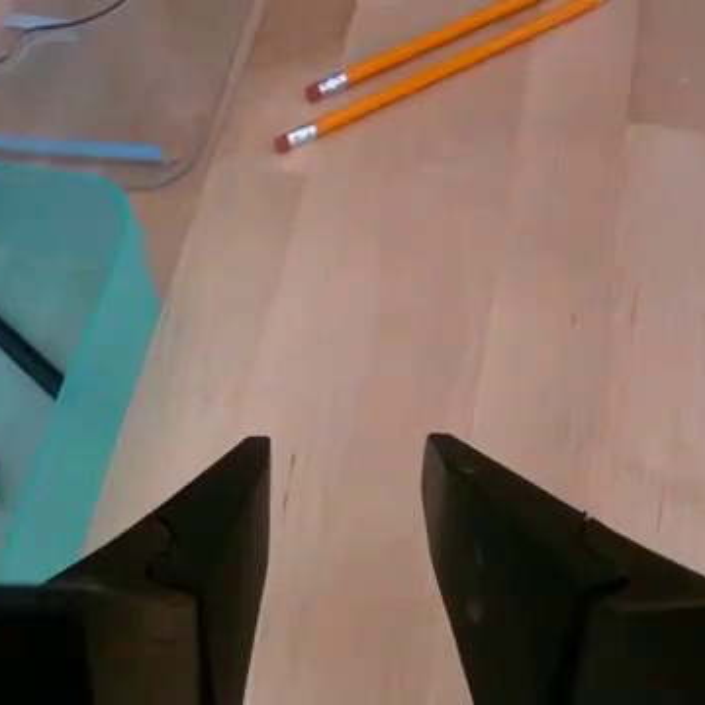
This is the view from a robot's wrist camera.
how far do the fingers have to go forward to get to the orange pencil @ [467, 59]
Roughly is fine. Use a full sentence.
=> Depth-wise, along the approach, the orange pencil @ [467, 59] lies in front of the fingers by 10 in.
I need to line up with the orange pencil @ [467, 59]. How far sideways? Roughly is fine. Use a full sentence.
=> Laterally, the orange pencil @ [467, 59] lies away from the gripper tips by 3 in right.
